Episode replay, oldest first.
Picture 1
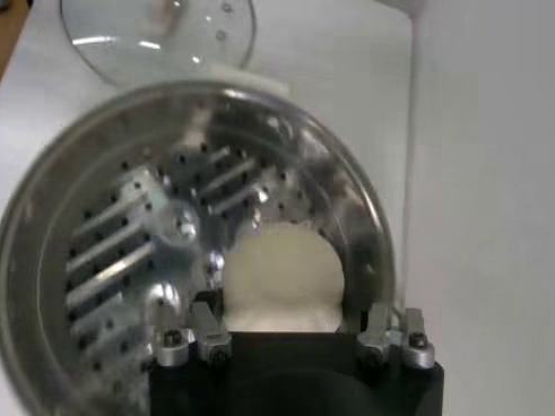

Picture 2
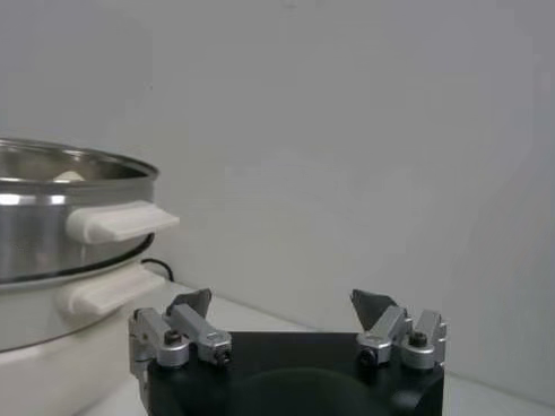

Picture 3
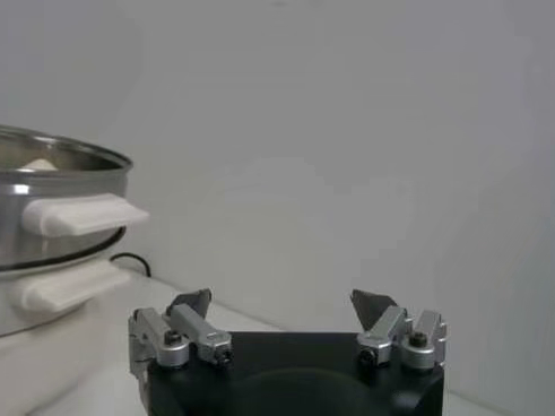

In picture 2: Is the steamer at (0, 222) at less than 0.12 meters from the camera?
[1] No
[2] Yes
1
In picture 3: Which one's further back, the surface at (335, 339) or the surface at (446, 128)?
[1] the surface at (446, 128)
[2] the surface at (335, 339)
1
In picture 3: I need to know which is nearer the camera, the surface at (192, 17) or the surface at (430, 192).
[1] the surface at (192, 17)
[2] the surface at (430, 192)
2
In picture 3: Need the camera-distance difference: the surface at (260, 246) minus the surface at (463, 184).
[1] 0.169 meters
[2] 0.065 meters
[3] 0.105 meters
3
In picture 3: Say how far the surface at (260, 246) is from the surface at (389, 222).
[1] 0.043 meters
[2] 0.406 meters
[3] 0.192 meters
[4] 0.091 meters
3
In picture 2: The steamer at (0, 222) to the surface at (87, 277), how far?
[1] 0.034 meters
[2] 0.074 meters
2
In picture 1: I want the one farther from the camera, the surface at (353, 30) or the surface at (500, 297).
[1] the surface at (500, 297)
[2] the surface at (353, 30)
2
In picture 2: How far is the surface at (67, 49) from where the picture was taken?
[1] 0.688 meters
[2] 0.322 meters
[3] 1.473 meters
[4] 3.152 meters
1
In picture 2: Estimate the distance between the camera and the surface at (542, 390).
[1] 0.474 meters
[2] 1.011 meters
1
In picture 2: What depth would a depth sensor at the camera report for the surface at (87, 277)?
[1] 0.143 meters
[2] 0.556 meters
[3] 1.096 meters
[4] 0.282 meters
4
